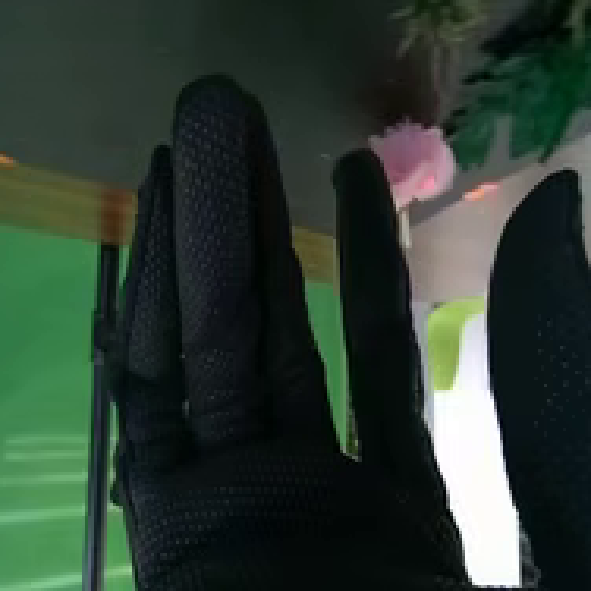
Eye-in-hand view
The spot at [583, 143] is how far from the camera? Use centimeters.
~19.2 cm.
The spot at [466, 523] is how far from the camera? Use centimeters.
~261.9 cm.
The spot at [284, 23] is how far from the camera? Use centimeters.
~14.8 cm.
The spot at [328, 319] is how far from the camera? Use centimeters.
~135.4 cm.
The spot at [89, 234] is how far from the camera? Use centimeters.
~34.5 cm.
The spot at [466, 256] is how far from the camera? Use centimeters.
~35.9 cm.
